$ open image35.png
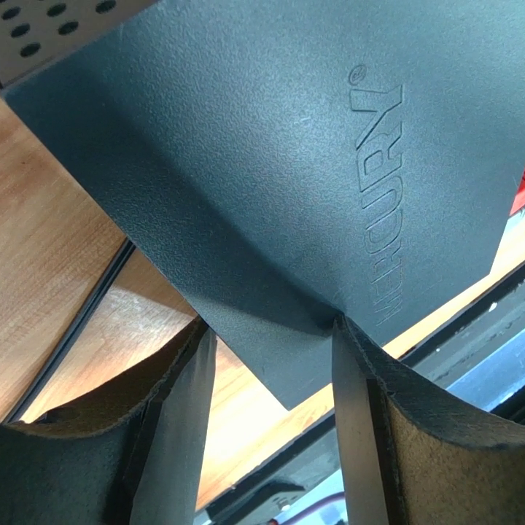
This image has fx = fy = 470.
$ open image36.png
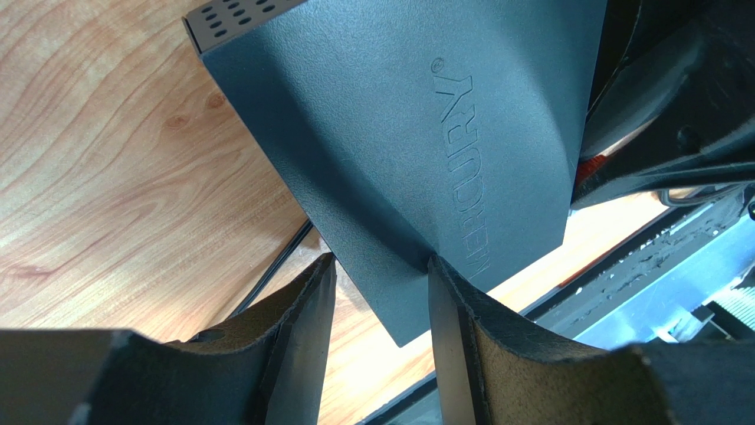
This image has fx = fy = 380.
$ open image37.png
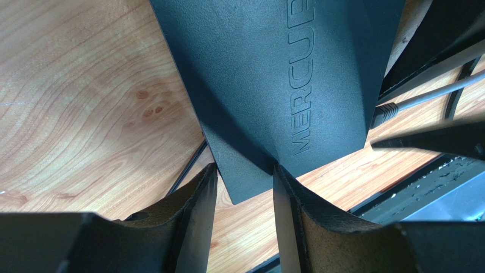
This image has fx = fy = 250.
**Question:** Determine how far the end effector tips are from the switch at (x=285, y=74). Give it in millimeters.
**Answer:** 66 millimetres

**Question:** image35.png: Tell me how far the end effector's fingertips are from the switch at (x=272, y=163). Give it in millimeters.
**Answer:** 75 millimetres

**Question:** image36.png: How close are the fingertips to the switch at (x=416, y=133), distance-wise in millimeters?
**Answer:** 62 millimetres

